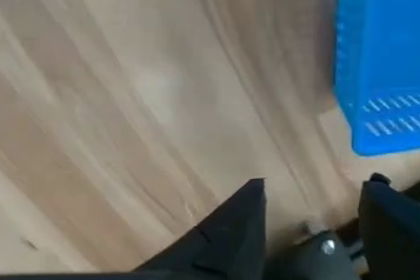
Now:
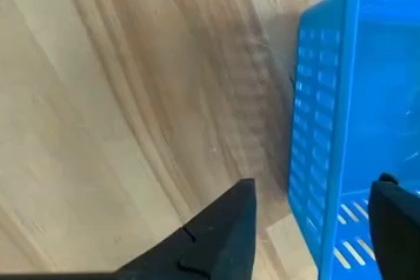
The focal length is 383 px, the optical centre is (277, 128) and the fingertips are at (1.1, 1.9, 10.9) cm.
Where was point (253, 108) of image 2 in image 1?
[306, 20]
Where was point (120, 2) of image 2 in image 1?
out of view
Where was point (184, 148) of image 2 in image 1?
[255, 51]
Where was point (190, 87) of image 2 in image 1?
[257, 3]
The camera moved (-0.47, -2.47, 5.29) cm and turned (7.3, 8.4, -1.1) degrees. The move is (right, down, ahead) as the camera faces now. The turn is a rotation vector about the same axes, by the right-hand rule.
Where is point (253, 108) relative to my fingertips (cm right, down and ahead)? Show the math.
Match in image 1: (306, 20)
Lens distortion: small
Corrected for the turn = (306, 20) rotated by (-7.3, -8.4, 1.1) degrees = (251, 71)
Parallax in y = 71 - 108 = -37 px
Pixels from centre = 71 - 128 = -57 px
Depth = (focal length * move down - pixels from centre * move ahead) / parallax = (383 * (-2.47) - (-57) * 5.29) / (-37) = (-946.01 - (-301.53)) / (-37) = -644.48 / (-37) = 17.4 cm
Right of the camera = (x - centre x) * depth / focal length = (253 - 277) * 17.4 / 383 = -1.1 cm
Down from the camera = (y - centre y) * depth / focal length = (108 - 128) * 17.4 / 383 = -0.9 cm
Offset = (right, down, depth) - fingertips = (-1.1, -0.9, 17.4) - (1.1, 1.9, 10.9) = (-2.2, -2.8, 6.5) cm
Between the fingers? no
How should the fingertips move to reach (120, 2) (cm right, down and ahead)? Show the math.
Match in image 1: out of view, so can't triangulate
Estimated depth ~ 13.4 cm
Right of the camera = (x - centre x) * depth / focal length = (120 - 277) * 13.4 / 383 = -5.5 cm
Down from the camera = (y - centre y) * depth / focal length = (2 - 128) * 13.4 / 383 = -4.4 cm
Offset = (right, down, depth) - fingertips = (-5.5, -4.4, 13.4) - (1.1, 1.9, 10.9) = (-6.6, -6.3, 2.5) cm
Between the fingers? no
